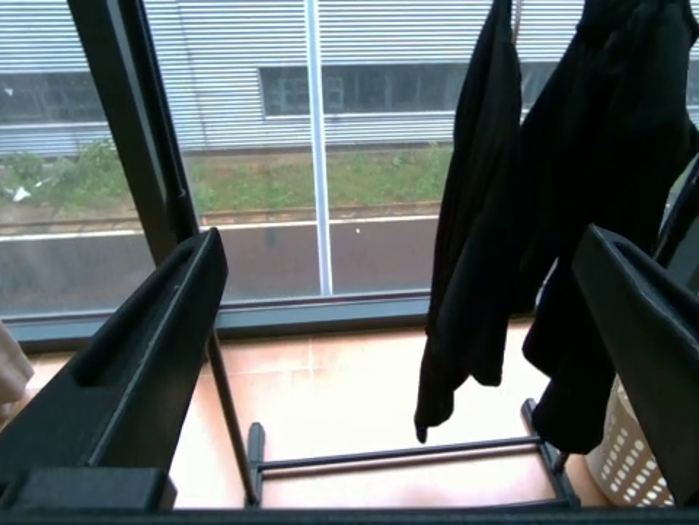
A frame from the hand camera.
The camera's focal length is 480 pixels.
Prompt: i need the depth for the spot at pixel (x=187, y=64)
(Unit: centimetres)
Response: 113 centimetres.

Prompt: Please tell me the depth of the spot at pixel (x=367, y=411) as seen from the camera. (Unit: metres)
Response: 1.39 metres.

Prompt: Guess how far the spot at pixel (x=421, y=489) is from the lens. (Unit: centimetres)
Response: 119 centimetres.

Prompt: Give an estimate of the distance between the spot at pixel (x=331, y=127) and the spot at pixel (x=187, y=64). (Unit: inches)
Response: 15 inches.

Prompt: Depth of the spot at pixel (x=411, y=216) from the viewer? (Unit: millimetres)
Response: 1436 millimetres.

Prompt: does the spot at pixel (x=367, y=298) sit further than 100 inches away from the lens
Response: No.

